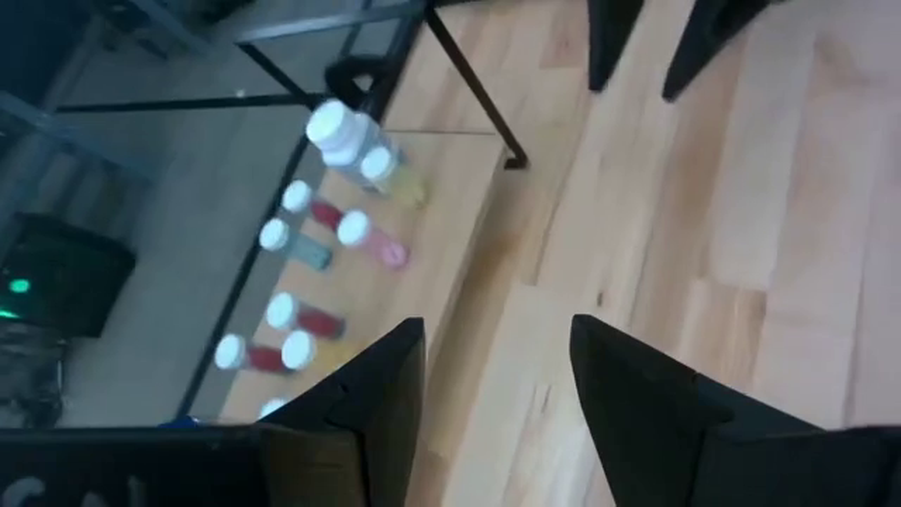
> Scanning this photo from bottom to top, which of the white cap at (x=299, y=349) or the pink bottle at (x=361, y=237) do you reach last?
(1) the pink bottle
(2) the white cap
(1)
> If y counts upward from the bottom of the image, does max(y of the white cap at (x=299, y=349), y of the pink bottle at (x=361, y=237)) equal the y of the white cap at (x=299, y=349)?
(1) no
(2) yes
(1)
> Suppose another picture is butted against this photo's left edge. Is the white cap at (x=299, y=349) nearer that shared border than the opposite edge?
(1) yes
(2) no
(1)
